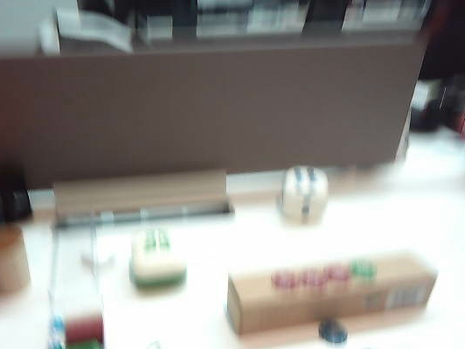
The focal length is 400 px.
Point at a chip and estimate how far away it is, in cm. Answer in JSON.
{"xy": [332, 331], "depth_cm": 55.6}
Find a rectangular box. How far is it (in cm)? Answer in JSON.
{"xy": [332, 289], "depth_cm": 54.1}
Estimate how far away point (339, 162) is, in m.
0.943
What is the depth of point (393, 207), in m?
0.838
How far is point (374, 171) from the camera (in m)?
0.982
